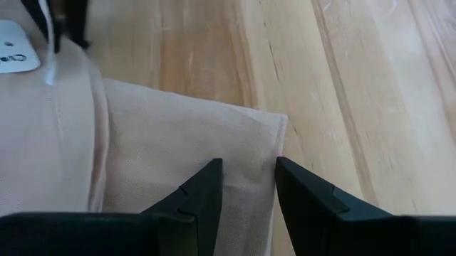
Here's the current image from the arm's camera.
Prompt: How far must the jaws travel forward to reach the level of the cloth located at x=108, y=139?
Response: 12 millimeters

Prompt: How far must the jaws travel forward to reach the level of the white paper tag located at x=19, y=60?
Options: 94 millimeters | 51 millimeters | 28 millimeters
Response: 28 millimeters

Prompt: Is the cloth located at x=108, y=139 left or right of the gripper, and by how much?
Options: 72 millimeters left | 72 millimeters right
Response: 72 millimeters left

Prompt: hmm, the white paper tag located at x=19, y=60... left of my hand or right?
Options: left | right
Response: left

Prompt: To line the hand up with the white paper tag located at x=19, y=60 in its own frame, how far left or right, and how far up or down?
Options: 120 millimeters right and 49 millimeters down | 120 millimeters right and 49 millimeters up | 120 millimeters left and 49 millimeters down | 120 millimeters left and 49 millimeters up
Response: 120 millimeters left and 49 millimeters up

